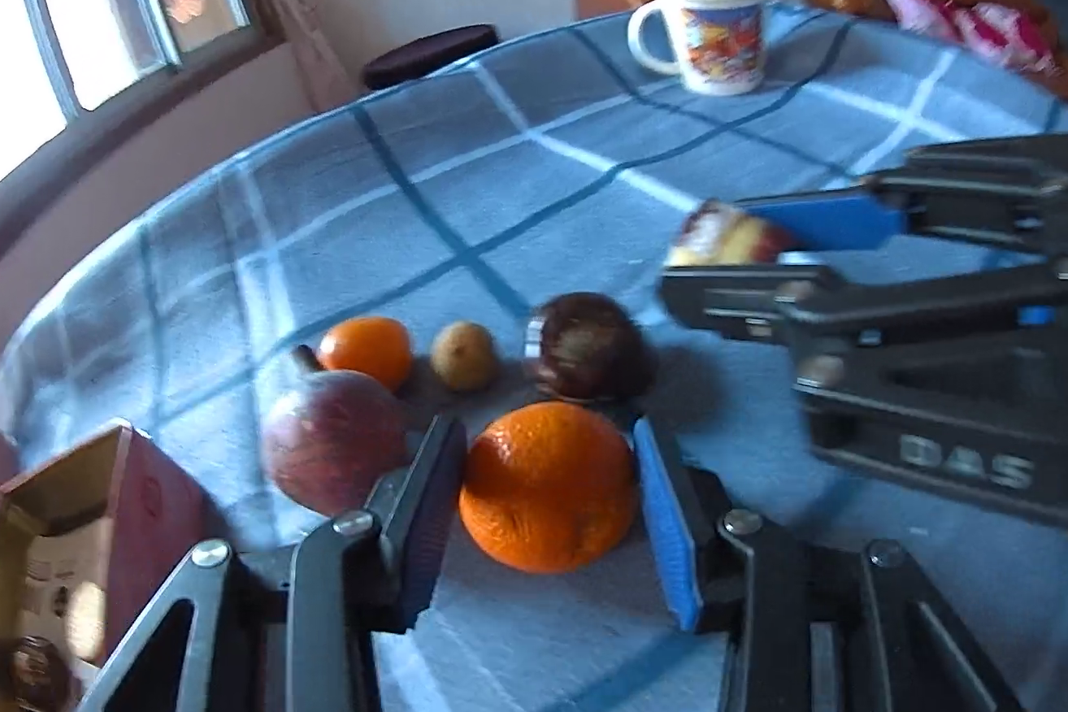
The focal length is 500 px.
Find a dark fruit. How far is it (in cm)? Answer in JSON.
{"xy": [587, 348], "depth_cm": 16.2}
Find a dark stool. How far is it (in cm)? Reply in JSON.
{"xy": [428, 53], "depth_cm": 175.7}
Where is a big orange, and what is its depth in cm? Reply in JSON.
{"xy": [548, 488], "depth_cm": 10.2}
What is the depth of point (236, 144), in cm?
150.5
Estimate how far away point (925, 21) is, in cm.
143.0
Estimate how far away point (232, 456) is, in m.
0.184
